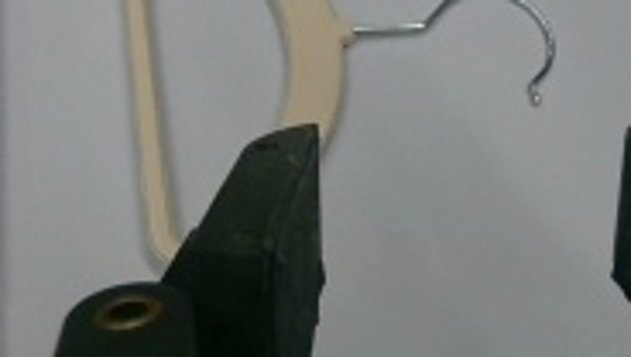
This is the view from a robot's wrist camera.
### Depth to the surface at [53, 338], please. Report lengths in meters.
0.221 meters

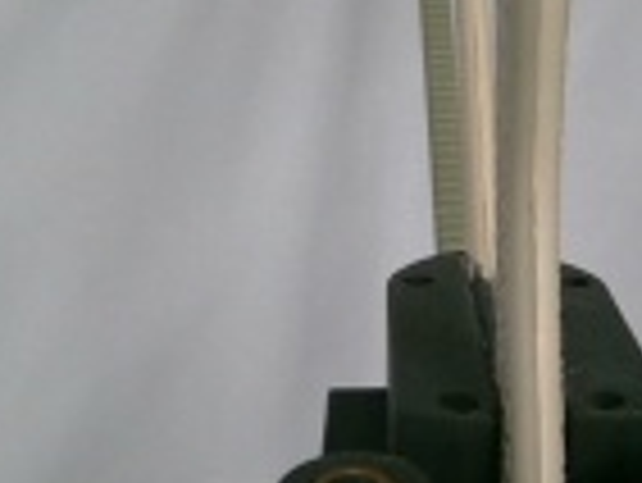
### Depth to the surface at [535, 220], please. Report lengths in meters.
0.079 meters

